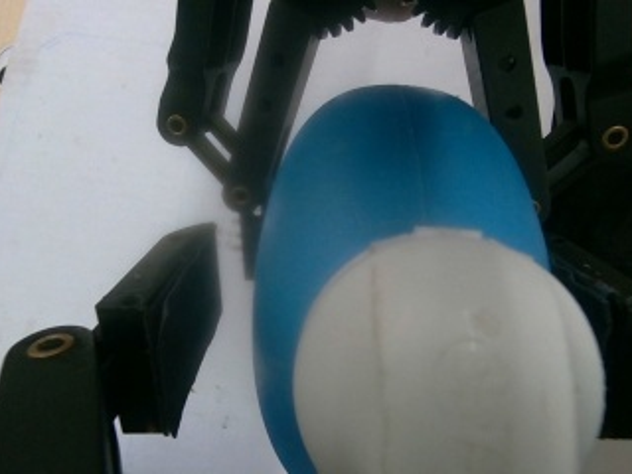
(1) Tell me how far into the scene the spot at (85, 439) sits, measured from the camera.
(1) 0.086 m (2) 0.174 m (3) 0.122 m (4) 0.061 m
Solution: (4) 0.061 m
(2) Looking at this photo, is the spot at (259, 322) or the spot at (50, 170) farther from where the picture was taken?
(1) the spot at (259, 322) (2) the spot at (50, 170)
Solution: (2) the spot at (50, 170)
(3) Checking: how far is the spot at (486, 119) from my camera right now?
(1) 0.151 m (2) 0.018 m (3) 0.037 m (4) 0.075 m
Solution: (4) 0.075 m
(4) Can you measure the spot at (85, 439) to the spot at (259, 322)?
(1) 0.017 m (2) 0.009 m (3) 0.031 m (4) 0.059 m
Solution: (3) 0.031 m
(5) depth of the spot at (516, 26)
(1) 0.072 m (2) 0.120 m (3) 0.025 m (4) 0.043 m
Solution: (1) 0.072 m
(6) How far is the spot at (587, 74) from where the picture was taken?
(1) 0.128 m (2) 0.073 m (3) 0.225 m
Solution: (2) 0.073 m
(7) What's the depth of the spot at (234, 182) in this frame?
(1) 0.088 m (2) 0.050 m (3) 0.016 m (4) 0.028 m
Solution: (1) 0.088 m
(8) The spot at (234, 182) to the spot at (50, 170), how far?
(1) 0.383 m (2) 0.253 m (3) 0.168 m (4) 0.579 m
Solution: (1) 0.383 m
